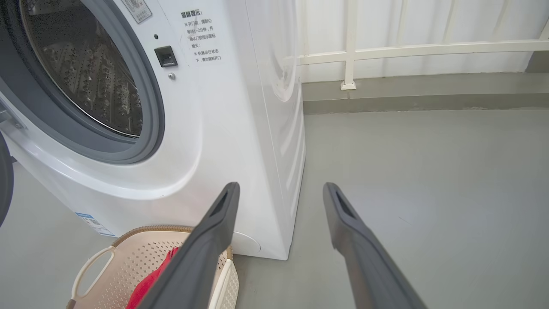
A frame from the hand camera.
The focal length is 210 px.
- distance the point at <285, 185> to the point at <470, 199> (millimeters): 534
- the point at <313, 117> minus the point at <130, 242> depth (millimeters): 591
- the point at <288, 214> observed depth (millimeters): 499
- the point at <477, 283> camera range (millimeters): 412
- camera-nearest of the point at <470, 199> and the point at <286, 251>: point at <286, 251>
- the point at <288, 214> to the point at <286, 251> dist (millimeters): 82
- point-to-point distance the point at <477, 283>–the point at <130, 242> (millimeters): 758
